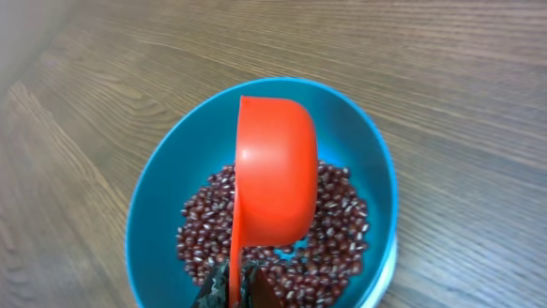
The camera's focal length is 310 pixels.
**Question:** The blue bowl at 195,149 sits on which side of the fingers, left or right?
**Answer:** left

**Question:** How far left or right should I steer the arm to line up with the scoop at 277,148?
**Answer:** right 1.1 centimeters

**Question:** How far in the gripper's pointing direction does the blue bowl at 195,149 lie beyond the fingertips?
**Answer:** 15.2 centimeters

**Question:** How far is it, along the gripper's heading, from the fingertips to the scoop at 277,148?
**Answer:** 2.4 centimeters

